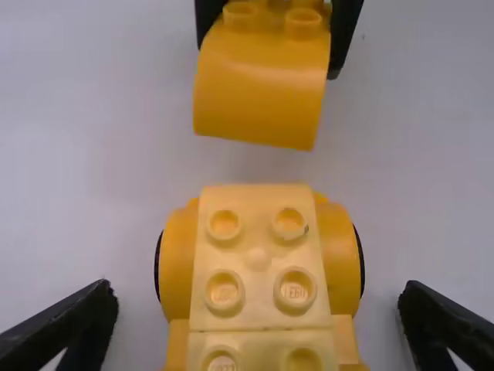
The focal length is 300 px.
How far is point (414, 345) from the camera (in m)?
0.08
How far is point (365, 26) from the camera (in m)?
0.21
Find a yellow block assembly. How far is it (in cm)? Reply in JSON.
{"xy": [258, 273], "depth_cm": 7.2}
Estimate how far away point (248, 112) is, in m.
0.08
